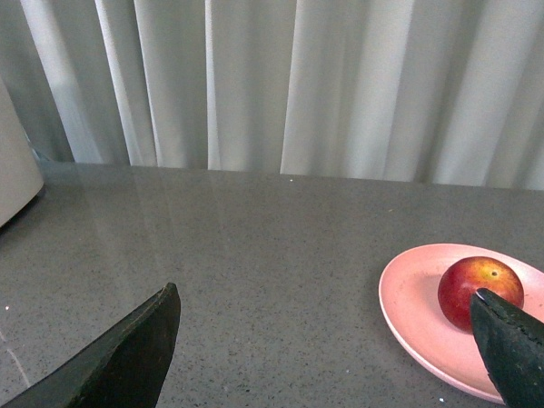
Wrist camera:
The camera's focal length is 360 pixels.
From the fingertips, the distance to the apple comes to 12.5 inches.
